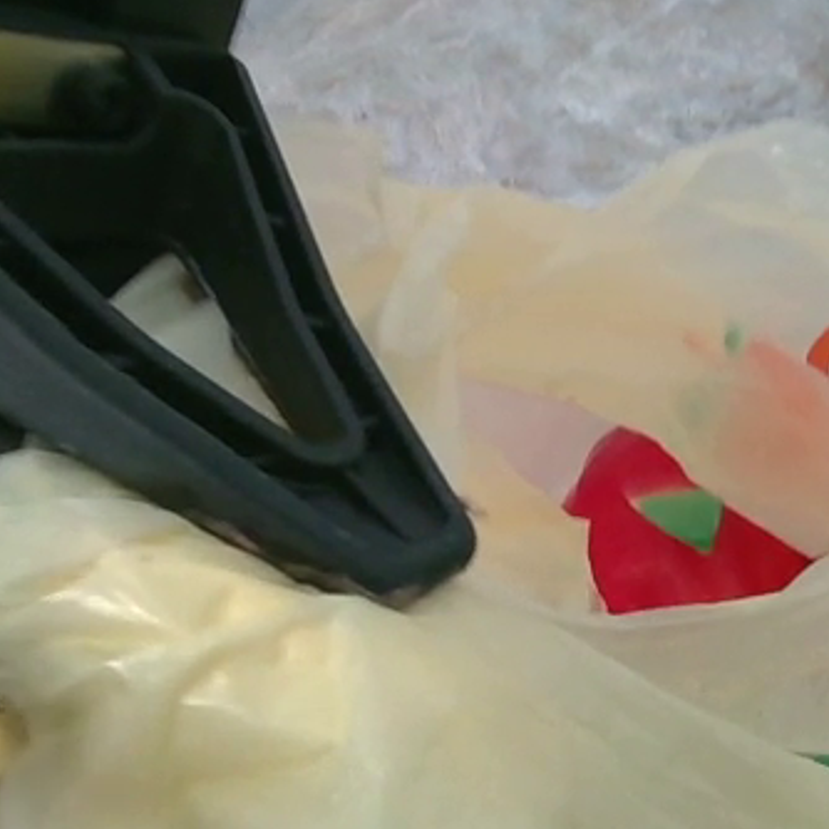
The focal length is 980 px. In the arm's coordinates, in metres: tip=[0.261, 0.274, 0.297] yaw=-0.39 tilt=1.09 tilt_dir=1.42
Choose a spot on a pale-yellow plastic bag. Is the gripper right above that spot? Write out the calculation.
Pale-yellow plastic bag: at (234, 748)
Going straight down, the gripper lands at: (437, 693)
Error right in the picture ≈ -0.010 m
Error up in the picture ≈ -0.008 m
Picture right, in the arm's axes = (cos(yaw), sin(yaw)) = (cos(-0.39), sin(-0.39)) = (0.925, -0.380)
Picture up, in the arm's axes = (-sin(yaw), cos(yaw)) = (0.380, 0.925)
Move = error right × picture right + error up × picture up = -0.010 × (0.925, -0.380) + (-0.008) × (0.380, 0.925) = (-0.012, -0.004) m
Target = tip + move = (0.261, 0.274) + (-0.012, -0.004) = (0.249, 0.270) m
Length of the move = √((-0.012)² + (-0.004)²) = 0.013 m
Lined up (within 0.02 m)? 0.013 < 0.02, so yes
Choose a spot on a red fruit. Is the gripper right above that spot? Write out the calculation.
Red fruit: at (668, 547)
Going straight down, the gripper lands at: (437, 693)
Error right in the picture ≈ -0.009 m, ignoring height (the point only appears right of the landing spot because of the viewpoint)
Error up in the picture ≈ 0.082 m
Picture right, in the arm's axes = (cos(yaw), sin(yaw)) = (cos(-0.39), sin(-0.39)) = (0.925, -0.380)
Picture up, in the arm's axes = (-sin(yaw), cos(yaw)) = (0.380, 0.925)
Move = error right × picture right + error up × picture up = -0.009 × (0.925, -0.380) + 0.082 × (0.380, 0.925) = (0.023, 0.079) m
Target = tip + move = (0.261, 0.274) + (0.023, 0.079) = (0.284, 0.353) m
Length of the move = √(0.023² + 0.079²) = 0.082 m
Lined up (within 0.02 m)? 0.082 ≥ 0.02, so no
